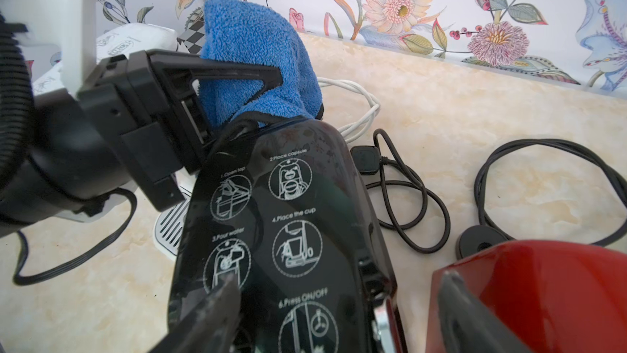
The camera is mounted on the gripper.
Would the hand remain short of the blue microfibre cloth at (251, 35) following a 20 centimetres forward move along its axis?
nope
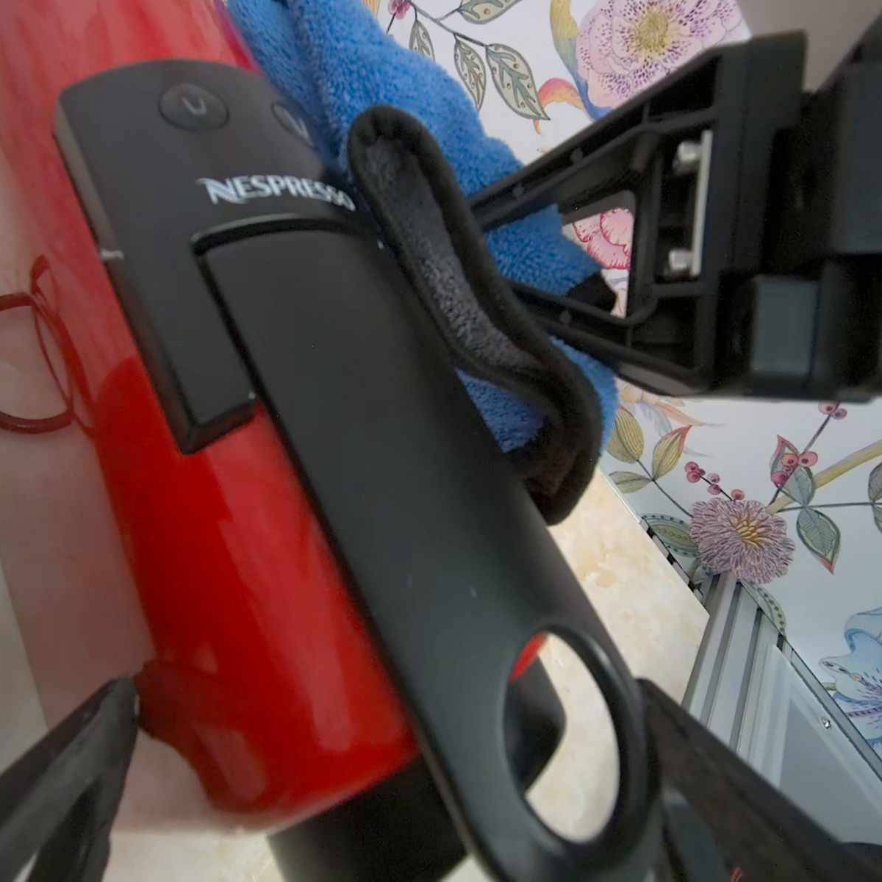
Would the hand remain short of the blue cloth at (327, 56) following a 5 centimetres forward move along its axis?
yep
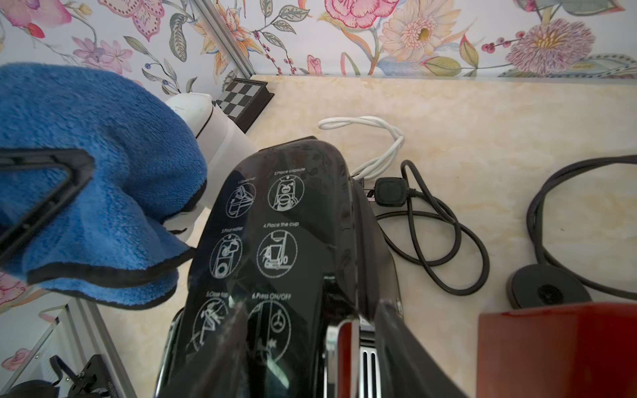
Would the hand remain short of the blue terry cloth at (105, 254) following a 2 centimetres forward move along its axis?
yep
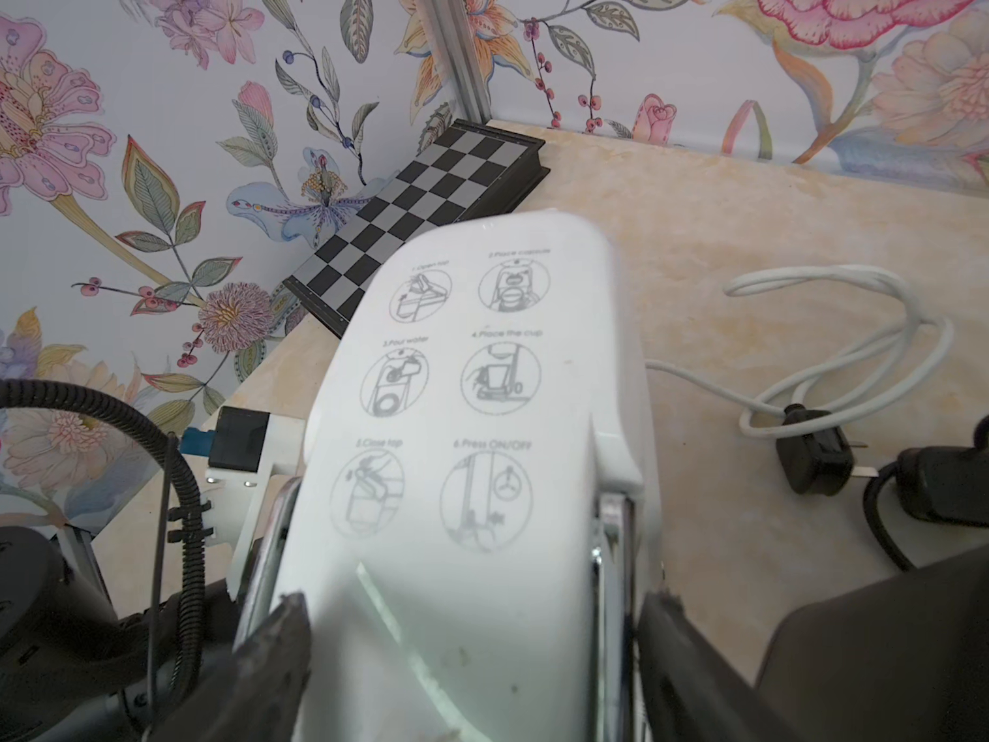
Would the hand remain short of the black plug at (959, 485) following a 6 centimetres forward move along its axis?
yep
